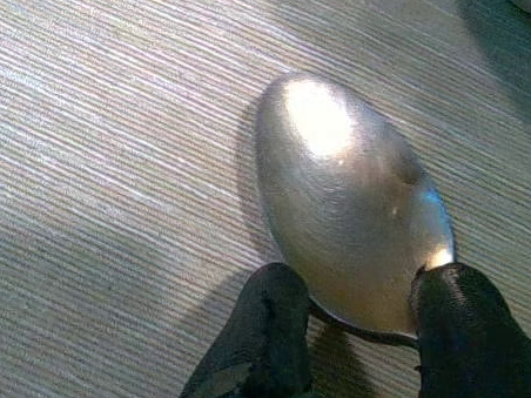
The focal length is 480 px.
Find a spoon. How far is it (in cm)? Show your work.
Pixel: (356, 216)
Opposite edges: (271, 83), (407, 297)
Apparent span = √((407 - 271)² + (297 - 83)²) = 254 px
Physical span ≈ 6.0 cm
Depth = focal length · physical span / apparent span = 480 · 6.0 / 254 = 11.3 cm
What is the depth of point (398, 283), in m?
0.110
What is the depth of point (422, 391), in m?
0.081
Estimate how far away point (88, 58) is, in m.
0.116
